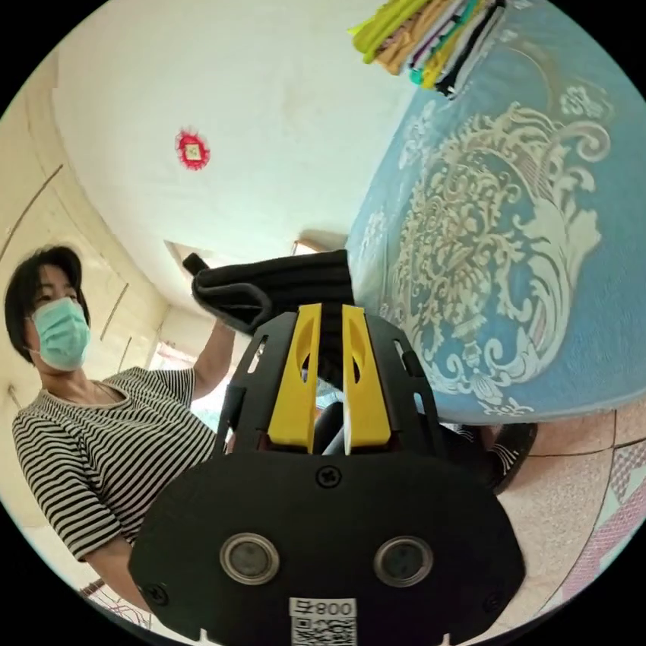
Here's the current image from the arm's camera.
the camera and the spot at pixel <328, 204> less than 250 cm apart? (Y/N)
=> Y
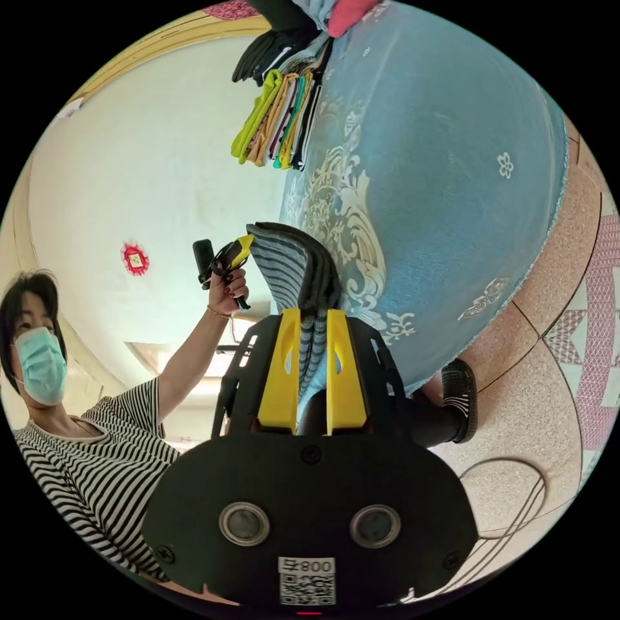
the camera and the spot at pixel <458, 334> less than 12 cm apart? (Y/N)
=> N
